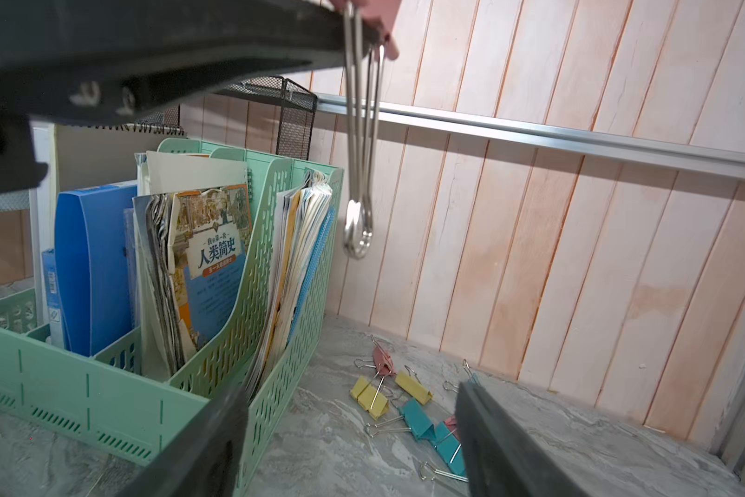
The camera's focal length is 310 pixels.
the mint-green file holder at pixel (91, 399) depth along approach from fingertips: 12.7 cm.
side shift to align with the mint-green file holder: 24.7 cm to the left.
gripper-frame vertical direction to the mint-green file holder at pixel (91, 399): Down.
